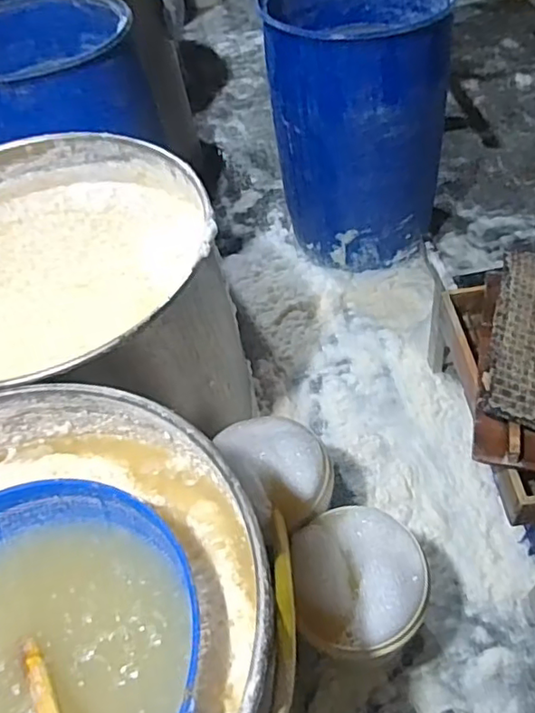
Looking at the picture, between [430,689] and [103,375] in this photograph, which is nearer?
[103,375]

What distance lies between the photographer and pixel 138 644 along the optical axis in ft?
3.019

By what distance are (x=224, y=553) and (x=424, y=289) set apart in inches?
58.20

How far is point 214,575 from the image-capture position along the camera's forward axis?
0.962 m

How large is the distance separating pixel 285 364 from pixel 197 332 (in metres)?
0.768

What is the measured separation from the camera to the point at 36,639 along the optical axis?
955 mm

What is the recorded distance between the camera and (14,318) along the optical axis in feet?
4.350

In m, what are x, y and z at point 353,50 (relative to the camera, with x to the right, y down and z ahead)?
(0.241, -0.833, 1.598)

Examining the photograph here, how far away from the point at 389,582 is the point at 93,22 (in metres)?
1.894

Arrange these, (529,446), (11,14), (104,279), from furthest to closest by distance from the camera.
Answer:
(11,14)
(104,279)
(529,446)

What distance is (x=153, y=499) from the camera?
1.066 meters

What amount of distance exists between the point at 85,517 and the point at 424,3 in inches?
72.52

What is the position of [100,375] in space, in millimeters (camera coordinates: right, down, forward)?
(-302, 37, 1119)

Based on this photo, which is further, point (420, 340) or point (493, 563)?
point (420, 340)

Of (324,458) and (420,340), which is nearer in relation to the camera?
(324,458)

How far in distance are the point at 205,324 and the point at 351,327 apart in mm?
873

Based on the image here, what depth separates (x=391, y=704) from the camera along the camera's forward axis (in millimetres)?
1368

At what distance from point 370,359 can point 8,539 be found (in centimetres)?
127.9

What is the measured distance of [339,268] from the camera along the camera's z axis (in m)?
2.238

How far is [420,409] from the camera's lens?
1848 mm

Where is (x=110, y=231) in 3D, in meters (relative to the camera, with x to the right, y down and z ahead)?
(-0.367, -0.298, 1.462)

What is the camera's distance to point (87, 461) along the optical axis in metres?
1.133

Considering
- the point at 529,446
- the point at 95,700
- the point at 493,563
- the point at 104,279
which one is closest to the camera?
the point at 95,700
